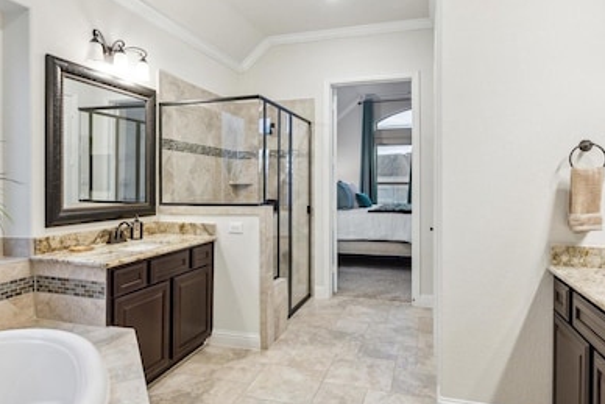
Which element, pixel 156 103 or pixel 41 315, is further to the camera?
pixel 156 103

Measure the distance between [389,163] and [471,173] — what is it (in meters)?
5.24

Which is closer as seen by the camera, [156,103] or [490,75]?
[490,75]

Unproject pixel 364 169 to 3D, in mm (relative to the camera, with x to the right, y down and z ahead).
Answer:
(1090, -602, 7050)

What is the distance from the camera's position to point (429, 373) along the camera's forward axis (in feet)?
8.57

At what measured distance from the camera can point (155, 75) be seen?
3181 millimetres

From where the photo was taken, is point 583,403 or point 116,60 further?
point 116,60

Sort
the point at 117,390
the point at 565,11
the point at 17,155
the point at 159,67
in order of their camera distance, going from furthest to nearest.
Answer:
the point at 159,67 → the point at 17,155 → the point at 565,11 → the point at 117,390

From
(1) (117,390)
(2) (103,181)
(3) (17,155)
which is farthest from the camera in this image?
(2) (103,181)

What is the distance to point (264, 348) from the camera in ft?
9.80

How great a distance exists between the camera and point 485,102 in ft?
6.46

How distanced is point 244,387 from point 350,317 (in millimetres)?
1454

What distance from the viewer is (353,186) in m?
7.21

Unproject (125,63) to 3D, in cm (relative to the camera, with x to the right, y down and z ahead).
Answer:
(-128, -101, 284)

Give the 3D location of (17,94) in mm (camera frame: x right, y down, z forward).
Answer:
(-1579, -603, 2192)

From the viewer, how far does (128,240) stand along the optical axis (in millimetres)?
2798

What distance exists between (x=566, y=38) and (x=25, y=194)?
2.91m

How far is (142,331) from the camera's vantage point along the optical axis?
2311 mm

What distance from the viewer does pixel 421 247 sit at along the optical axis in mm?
4005

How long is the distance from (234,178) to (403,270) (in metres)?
2.88

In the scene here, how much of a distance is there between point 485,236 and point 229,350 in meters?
1.98

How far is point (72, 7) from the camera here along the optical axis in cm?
242

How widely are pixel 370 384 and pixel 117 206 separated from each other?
2062 mm
